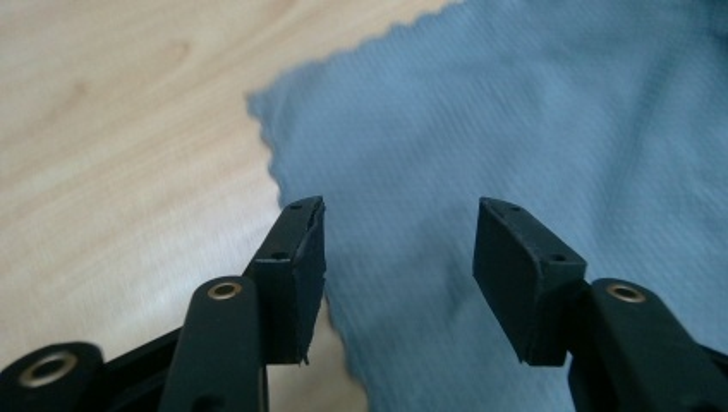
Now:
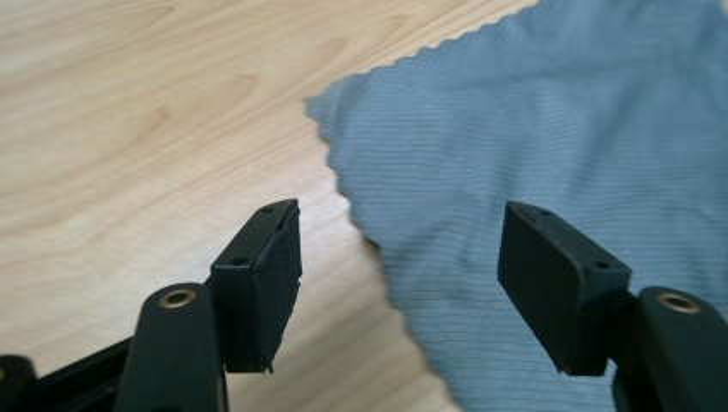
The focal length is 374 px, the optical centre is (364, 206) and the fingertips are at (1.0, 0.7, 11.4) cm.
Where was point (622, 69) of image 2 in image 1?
[646, 42]
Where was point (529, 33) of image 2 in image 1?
[530, 0]
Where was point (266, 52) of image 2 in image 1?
[204, 14]
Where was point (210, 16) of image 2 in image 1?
out of view
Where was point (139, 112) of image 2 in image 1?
[55, 87]
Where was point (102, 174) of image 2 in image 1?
[9, 158]
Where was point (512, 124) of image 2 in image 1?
[503, 113]
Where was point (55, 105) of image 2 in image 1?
out of view
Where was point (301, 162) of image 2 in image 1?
[232, 144]
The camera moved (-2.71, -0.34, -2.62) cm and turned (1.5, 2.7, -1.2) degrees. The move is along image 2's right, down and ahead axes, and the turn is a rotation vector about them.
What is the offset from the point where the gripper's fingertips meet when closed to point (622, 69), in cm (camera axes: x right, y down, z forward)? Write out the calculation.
In image 1: (646, 42)
Lens distortion: small
Without the rotation = (646, 42) rotated by (-1.5, -2.7, 1.2) degrees = (620, 64)
Parallax in y = 64 − 69 = -5 px, too small to triangulate
Depth by eye ≈ 19.1 cm
Right of the camera ≈ 13.3 cm
Down from the camera ≈ -7.1 cm
From the fingertips = (right, down, depth) − fingertips = (13.3, -7.1, 19.1) − (1.0, 0.7, 11.4) = (12.3, -7.8, 7.7) cm
Would the fingertips close on that exact spot? no
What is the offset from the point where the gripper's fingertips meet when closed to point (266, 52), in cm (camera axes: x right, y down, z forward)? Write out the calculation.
In image 1: (204, 14)
Lens distortion: small
Without the rotation = (204, 14) rotated by (-1.5, -2.7, 1.2) degrees = (189, 19)
Parallax in x = 189 − 266 = -77 px
Pixels from centre = 189 − 364 = -175 px
Depth = (focal length × move right − pixels from centre × move ahead) ÷ parallax = (374 × (-2.71) − (-175) × (-2.62)) ÷ (-77) = (-1013.54 − 458.5) ÷ (-77) = -1472.04 ÷ (-77) = 19.1 cm
Right of the camera = (x − centre x) × depth ÷ focal length = (266 − 364) × 19.1 ÷ 374 = -5.0 cm
Down from the camera = (y − centre y) × depth ÷ focal length = (52 − 206) × 19.1 ÷ 374 = -7.9 cm
From the fingertips = (right, down, depth) − fingertips = (-5.0, -7.9, 19.1) − (1.0, 0.7, 11.4) = (-6.0, -8.6, 7.7) cm
Would the fingertips close on that exact spot? no
